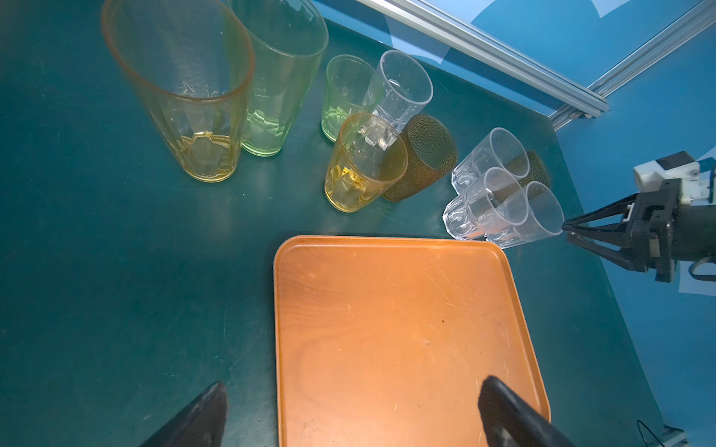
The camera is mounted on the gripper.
Q1. From the jaws, how far left or right is the amber tumbler at x=431, y=146?
A. right: 9.7 centimetres
B. left: 9.7 centimetres
A1. A.

Q2. How far left or right of the fingertips is the orange tray at x=401, y=319?
A. left: 6.5 centimetres
B. right: 6.5 centimetres
A2. B.

Q3. Along the approach direction, how far is the orange tray at x=401, y=319 past the fingertips?
A. 18.4 centimetres
B. 31.9 centimetres
A3. A.

Q4. From the gripper's perspective, how far above or below its aim is the amber tumbler at x=431, y=146?
A. down: 5.3 centimetres
B. up: 5.3 centimetres
A4. B.

Q5. With 38 centimetres more along my pointing direction, would I still be short of the amber tumbler at x=431, y=146?
A. Yes
B. No
A5. B.

